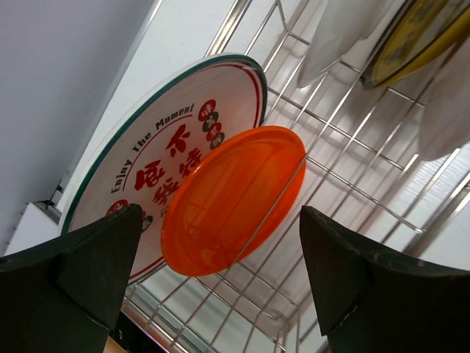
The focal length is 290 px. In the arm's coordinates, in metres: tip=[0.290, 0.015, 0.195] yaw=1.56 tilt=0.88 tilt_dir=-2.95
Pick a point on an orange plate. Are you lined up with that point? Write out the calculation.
Orange plate: at (219, 206)
Going straight down, the gripper lands at: (254, 194)
Offset right in the picture ≈ -0.025 m
Offset up in the picture ≈ -0.008 m
Picture right, in the arm's axes = (cos(yaw), sin(yaw)) = (cos(1.56), sin(1.56)) = (0.011, 1.000)
Picture up, in the arm's axes = (-sin(yaw), cos(yaw)) = (-1.000, 0.011)
Move = offset right * picture right + offset up * picture up = -0.025 * (0.011, 1.000) + (-0.008) * (-1.000, 0.011) = (0.008, -0.025) m
Goal = tip + move = (0.290, 0.015) + (0.008, -0.025) = (0.298, -0.010) m
Distance to move = sqrt(0.008^2 + (-0.025)^2) = 0.026 m
Lined up (within 0.02 m)? 0.026 >= 0.02, so no
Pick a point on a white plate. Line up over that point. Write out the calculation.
White plate: at (211, 102)
Going straight down, the gripper lands at: (254, 194)
Offset right in the picture ≈ -0.023 m
Offset up in the picture ≈ 0.070 m
Picture right, in the arm's axes = (cos(yaw), sin(yaw)) = (cos(1.56), sin(1.56)) = (0.011, 1.000)
Picture up, in the arm's axes = (-sin(yaw), cos(yaw)) = (-1.000, 0.011)
Move = offset right * picture right + offset up * picture up = -0.023 * (0.011, 1.000) + 0.070 * (-1.000, 0.011) = (-0.070, -0.022) m
Goal = tip + move = (0.290, 0.015) + (-0.070, -0.022) = (0.220, -0.007) m
Distance to move = sqrt((-0.070)^2 + (-0.022)^2) = 0.073 m
Lined up before moving (within 0.02 m)? 0.073 >= 0.02, so no
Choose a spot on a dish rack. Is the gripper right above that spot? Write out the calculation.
Dish rack: at (368, 179)
Going straight down, the gripper lands at: (254, 194)
Offset right in the picture ≈ 0.106 m
Offset up in the picture ≈ 0.011 m
Picture right, in the arm's axes = (cos(yaw), sin(yaw)) = (cos(1.56), sin(1.56)) = (0.011, 1.000)
Picture up, in the arm's axes = (-sin(yaw), cos(yaw)) = (-1.000, 0.011)
Move = offset right * picture right + offset up * picture up = 0.106 * (0.011, 1.000) + 0.011 * (-1.000, 0.011) = (-0.010, 0.106) m
Goal = tip + move = (0.290, 0.015) + (-0.010, 0.106) = (0.280, 0.121) m
Distance to move = sqrt((-0.010)^2 + 0.106^2) = 0.106 m
Lined up (within 0.02 m)? 0.106 >= 0.02, so no
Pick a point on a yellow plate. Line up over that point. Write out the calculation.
Yellow plate: at (424, 27)
Going straight down, the gripper lands at: (254, 194)
Offset right in the picture ≈ 0.138 m
Offset up in the picture ≈ 0.136 m
Picture right, in the arm's axes = (cos(yaw), sin(yaw)) = (cos(1.56), sin(1.56)) = (0.011, 1.000)
Picture up, in the arm's axes = (-sin(yaw), cos(yaw)) = (-1.000, 0.011)
Move = offset right * picture right + offset up * picture up = 0.138 * (0.011, 1.000) + 0.136 * (-1.000, 0.011) = (-0.134, 0.139) m
Goal = tip + move = (0.290, 0.015) + (-0.134, 0.139) = (0.156, 0.154) m
Distance to move = sqrt((-0.134)^2 + 0.139^2) = 0.193 m
Lined up before moving (within 0.02 m)? 0.193 >= 0.02, so no
